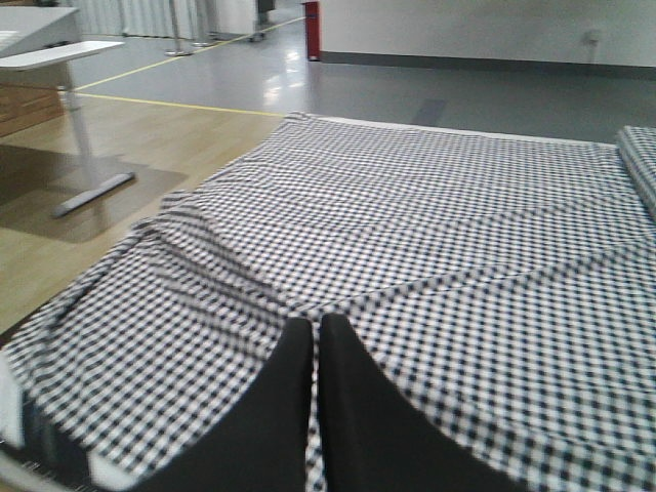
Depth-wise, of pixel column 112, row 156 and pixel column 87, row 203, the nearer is pixel column 87, row 203.
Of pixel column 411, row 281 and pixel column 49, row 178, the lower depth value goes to pixel column 411, row 281.
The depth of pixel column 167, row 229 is one hundred nine centimetres.
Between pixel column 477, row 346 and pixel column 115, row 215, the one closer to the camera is pixel column 477, row 346.
